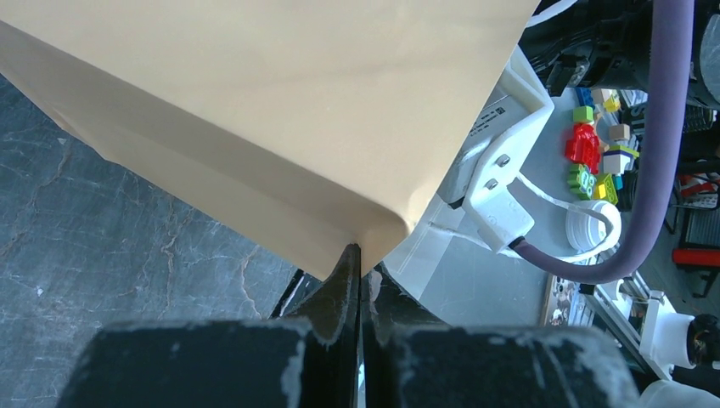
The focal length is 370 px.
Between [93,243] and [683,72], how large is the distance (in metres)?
0.337

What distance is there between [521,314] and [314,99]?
0.571 meters

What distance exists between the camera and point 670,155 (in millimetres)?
86

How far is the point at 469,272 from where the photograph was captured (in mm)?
512

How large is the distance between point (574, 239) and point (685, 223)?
12.471 feet

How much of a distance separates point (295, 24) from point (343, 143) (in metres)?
0.050

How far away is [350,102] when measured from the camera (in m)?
0.117

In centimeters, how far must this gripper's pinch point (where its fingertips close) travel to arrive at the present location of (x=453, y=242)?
36.5

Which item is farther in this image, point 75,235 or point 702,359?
point 702,359

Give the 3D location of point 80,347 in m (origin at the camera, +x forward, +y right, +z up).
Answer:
(0.264, -0.207, -0.103)

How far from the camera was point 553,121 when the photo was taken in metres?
0.661

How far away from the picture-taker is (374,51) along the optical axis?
0.123 metres

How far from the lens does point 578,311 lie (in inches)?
26.17

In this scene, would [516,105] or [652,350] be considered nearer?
[516,105]

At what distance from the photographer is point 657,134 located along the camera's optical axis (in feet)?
0.284

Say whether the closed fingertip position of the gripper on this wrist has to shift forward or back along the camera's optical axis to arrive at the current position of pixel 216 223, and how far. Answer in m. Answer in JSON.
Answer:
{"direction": "forward", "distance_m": 0.172}

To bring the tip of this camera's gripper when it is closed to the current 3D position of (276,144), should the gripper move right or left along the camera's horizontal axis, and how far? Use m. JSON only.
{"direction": "left", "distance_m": 0.025}

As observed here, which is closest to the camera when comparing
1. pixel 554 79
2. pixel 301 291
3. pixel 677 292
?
pixel 554 79

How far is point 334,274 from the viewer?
0.349 ft

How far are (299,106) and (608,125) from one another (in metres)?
0.869

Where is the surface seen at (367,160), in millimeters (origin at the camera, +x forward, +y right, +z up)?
(110, 0, 13)

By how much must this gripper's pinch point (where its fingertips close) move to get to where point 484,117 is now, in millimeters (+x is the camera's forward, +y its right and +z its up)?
(0, 50, 54)

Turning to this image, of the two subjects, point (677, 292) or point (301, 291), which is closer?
point (301, 291)

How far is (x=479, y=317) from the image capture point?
521mm

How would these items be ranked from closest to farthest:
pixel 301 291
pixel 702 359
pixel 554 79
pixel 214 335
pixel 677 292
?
1. pixel 214 335
2. pixel 554 79
3. pixel 301 291
4. pixel 702 359
5. pixel 677 292

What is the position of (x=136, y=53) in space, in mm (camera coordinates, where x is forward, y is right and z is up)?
(120, -76, 50)

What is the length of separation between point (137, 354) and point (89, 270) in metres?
0.301
